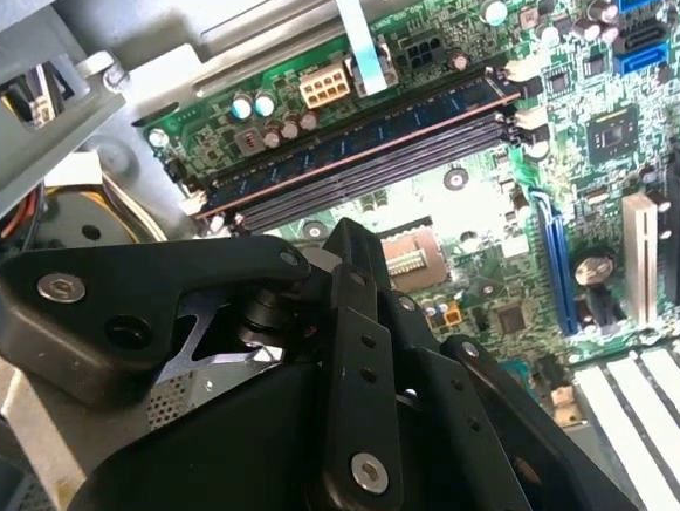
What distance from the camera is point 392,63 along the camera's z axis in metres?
0.191

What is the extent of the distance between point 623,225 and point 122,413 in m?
0.254

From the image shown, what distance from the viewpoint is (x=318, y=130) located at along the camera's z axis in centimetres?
20.2

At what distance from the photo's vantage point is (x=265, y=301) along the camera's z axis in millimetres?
107

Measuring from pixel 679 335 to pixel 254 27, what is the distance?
0.308 m

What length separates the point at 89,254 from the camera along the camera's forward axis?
0.259 feet

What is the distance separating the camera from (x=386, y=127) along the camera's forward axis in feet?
0.605

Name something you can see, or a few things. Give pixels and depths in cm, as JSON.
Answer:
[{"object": "ram", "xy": [373, 120], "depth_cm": 19.3}]

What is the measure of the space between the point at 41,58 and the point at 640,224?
26.7cm

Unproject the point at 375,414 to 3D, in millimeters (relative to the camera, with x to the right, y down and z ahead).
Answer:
(5, 25, 72)

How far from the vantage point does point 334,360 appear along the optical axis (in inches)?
3.20

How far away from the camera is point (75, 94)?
0.199m

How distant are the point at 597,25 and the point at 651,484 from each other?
0.746 ft

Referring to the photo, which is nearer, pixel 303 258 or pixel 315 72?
pixel 303 258

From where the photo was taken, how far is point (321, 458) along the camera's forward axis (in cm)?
6.2

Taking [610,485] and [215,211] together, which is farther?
[215,211]

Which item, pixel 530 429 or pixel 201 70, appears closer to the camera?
pixel 530 429

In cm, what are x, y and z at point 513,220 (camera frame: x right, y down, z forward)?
(8.9, -1.8, 23.9)
